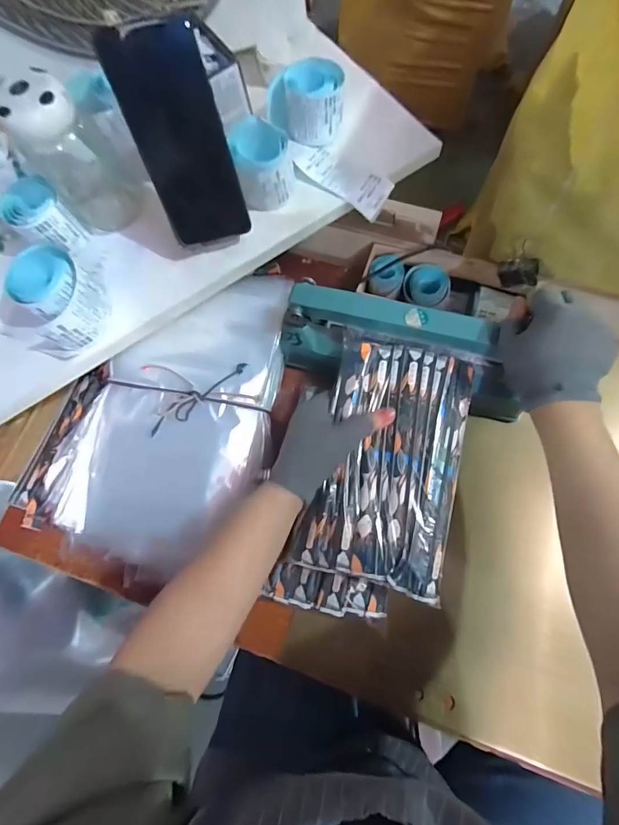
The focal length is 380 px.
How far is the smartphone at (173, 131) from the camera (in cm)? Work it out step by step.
Edge pixels: (139, 26), (208, 244)
True size across the line of sight ≈ 21.0 cm
Size in the image = sqrt((208 - 139)^2 + (244 - 26)^2) = 229 px
Depth = focal length * true size / size in the image = 380 * 21.0 / 229 = 34.8 cm
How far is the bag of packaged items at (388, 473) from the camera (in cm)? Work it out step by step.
Edge pixels: (425, 348), (366, 580)
True size across the line of sight ≈ 24.5 cm
Size in the image = sqrt((425 - 366)^2 + (580 - 348)^2) = 239 px
Depth = focal length * true size / size in the image = 380 * 24.5 / 239 = 39.0 cm
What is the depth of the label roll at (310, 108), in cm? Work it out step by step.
Edge pixels: (310, 58), (310, 147)
True size across the line of sight ≈ 10.1 cm
Size in the image = 147 - 58 = 89 px
Depth = focal length * true size / size in the image = 380 * 10.1 / 89 = 43.1 cm
